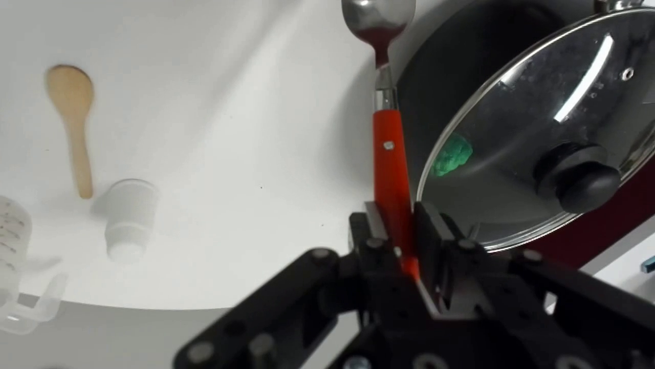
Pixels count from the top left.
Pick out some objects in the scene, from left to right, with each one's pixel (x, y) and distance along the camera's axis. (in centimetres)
wooden spoon: [70, 89], 27.4 cm
white plastic cup: [132, 203], 33.6 cm

